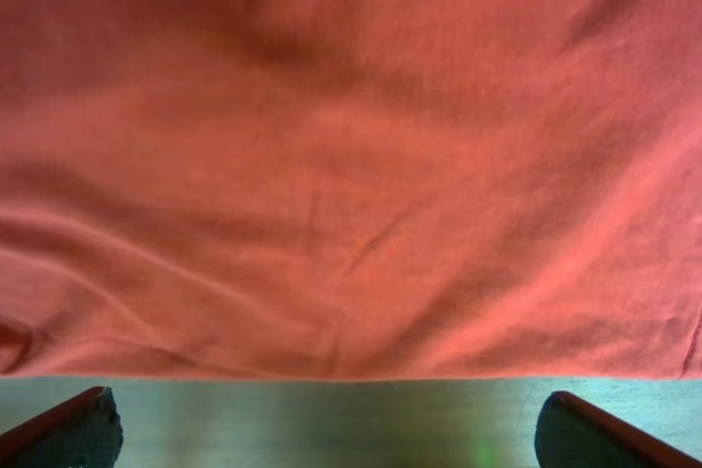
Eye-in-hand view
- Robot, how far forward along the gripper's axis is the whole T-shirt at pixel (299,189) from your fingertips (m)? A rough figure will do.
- 0.10 meters
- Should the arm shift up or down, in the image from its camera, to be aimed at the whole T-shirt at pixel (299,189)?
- Up
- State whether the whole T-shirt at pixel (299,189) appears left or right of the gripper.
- Left
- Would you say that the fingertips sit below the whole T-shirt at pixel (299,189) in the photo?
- Yes
